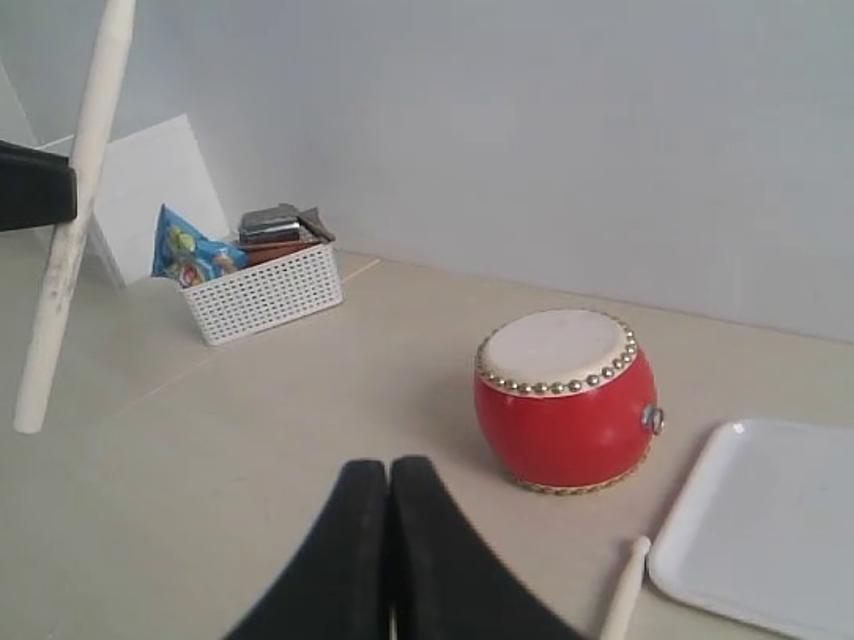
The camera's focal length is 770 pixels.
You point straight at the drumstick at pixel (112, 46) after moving 11.4 cm to the left and 5.8 cm up.
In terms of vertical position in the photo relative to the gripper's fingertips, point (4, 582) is further down.
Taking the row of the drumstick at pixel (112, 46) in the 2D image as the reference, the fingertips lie below it.
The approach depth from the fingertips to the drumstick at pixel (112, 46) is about 26.4 cm.
